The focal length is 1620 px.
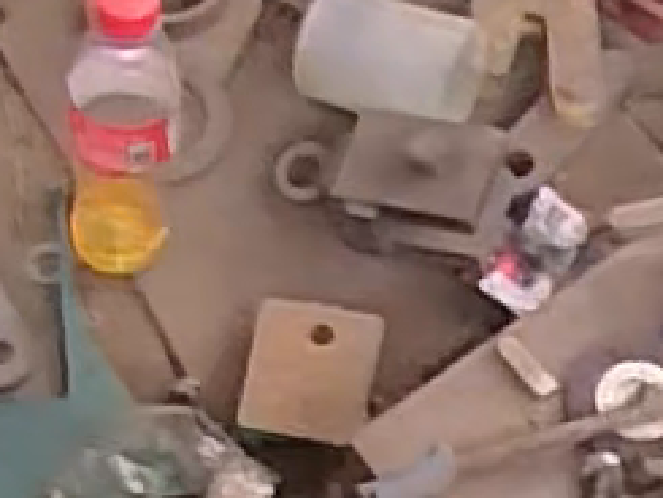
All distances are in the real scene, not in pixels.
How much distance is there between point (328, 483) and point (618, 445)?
173 millimetres

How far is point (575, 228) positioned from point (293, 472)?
23.2 cm

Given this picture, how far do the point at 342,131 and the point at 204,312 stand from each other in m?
0.149

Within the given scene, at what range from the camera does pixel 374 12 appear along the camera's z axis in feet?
3.270

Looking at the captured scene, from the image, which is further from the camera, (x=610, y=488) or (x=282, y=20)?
(x=282, y=20)

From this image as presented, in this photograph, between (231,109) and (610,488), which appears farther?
(231,109)

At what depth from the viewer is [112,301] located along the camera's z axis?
968 millimetres

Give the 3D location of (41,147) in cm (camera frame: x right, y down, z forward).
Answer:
(-18.4, -6.5, 102.7)

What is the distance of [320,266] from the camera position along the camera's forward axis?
3.215 ft

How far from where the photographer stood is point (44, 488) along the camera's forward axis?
0.905m

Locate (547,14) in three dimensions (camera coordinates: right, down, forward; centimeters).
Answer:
(13.8, -14.9, 105.3)

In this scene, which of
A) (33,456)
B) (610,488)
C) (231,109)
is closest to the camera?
(610,488)

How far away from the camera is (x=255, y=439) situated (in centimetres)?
92.6

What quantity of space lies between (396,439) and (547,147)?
26.4cm

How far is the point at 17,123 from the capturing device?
1035 millimetres

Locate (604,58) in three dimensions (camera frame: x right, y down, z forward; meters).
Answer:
(0.175, -0.122, 1.056)

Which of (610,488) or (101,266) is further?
(101,266)

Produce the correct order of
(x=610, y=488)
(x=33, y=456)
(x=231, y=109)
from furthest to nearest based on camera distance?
(x=231, y=109) > (x=33, y=456) > (x=610, y=488)

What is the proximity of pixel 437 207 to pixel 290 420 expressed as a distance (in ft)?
0.487

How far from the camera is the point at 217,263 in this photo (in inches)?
38.67

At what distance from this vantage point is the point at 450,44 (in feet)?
3.252

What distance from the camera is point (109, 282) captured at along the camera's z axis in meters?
0.971

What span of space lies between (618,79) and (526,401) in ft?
0.979
